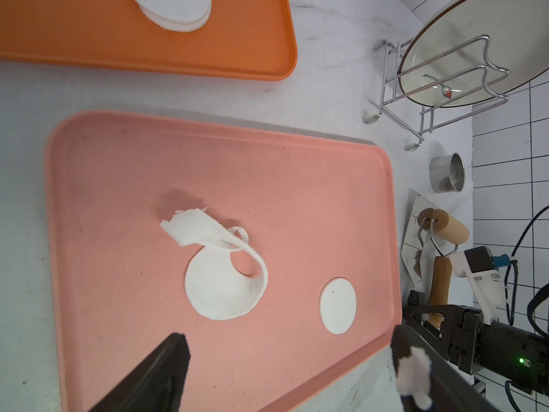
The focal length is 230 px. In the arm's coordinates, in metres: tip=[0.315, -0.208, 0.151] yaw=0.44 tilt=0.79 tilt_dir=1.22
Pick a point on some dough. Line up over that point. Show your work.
Dough: pixel (220, 283)
Spot straight below the gripper: (188, 277)
Error right in the image: about 0.028 m
Error up in the image: about -0.009 m
Image right, in the arm's axes = (cos(yaw), sin(yaw)) = (cos(0.44), sin(0.44)) = (0.905, 0.426)
Image up, in the arm's axes = (-sin(yaw), cos(yaw)) = (-0.426, 0.905)
Move = error right * image right + error up * image up = 0.028 * (0.905, 0.426) + (-0.009) * (-0.426, 0.905) = (0.029, 0.004) m
Goal = tip + move = (0.315, -0.208) + (0.029, 0.004) = (0.344, -0.204) m
Length of the move = sqrt(0.029^2 + 0.004^2) = 0.029 m
Lined up before moving (within 0.02 m)? 0.029 >= 0.02, so no
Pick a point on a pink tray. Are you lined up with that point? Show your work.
Pink tray: pixel (295, 172)
Spot straight below the gripper: (188, 277)
Error right in the image: about 0.119 m
Error up in the image: about 0.099 m
Image right, in the arm's axes = (cos(yaw), sin(yaw)) = (cos(0.44), sin(0.44)) = (0.905, 0.426)
Image up, in the arm's axes = (-sin(yaw), cos(yaw)) = (-0.426, 0.905)
Move = error right * image right + error up * image up = 0.119 * (0.905, 0.426) + 0.099 * (-0.426, 0.905) = (0.066, 0.140) m
Goal = tip + move = (0.315, -0.208) + (0.066, 0.140) = (0.381, -0.068) m
Length of the move = sqrt(0.066^2 + 0.140^2) = 0.155 m
Lined up (within 0.02 m)? 0.155 >= 0.02, so no
